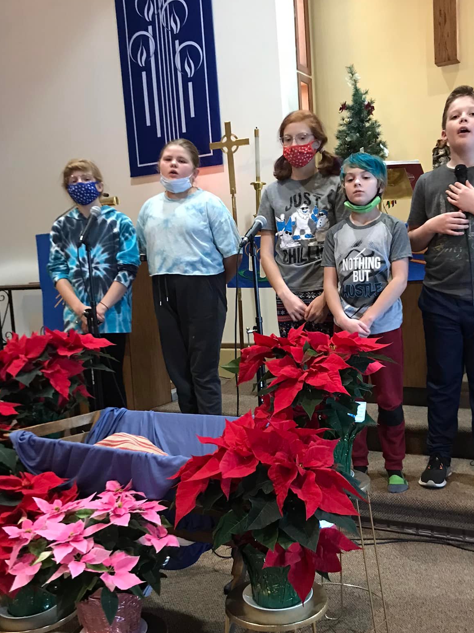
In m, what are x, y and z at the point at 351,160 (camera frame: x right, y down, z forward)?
(0.37, -0.50, 2.12)

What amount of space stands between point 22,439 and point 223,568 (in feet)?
2.98

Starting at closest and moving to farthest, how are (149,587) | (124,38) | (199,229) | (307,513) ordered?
(307,513) < (149,587) < (199,229) < (124,38)

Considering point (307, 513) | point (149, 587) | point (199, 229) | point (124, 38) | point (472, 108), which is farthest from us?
point (124, 38)

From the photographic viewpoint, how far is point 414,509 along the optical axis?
7.55 ft

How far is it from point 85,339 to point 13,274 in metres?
4.02

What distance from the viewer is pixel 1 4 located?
554 cm

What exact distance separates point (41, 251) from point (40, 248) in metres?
0.02

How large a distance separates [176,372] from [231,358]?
2065 mm

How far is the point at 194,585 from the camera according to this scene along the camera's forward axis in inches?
80.8

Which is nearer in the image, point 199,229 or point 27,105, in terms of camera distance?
point 199,229

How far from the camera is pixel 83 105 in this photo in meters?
5.22

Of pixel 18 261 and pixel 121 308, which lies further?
pixel 18 261

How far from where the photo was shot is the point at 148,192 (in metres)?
4.93

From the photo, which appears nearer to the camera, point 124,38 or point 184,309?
point 184,309

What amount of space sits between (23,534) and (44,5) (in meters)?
4.99

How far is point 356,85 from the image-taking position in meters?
4.79

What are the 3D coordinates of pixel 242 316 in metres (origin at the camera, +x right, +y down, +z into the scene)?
(0.03, 0.00, 4.11)

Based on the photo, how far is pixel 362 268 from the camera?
7.04 feet

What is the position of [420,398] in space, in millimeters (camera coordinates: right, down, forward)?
(889, 398, 3121)

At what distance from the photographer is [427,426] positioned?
8.78 feet

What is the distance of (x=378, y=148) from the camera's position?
15.1 feet

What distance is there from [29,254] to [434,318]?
13.7 ft
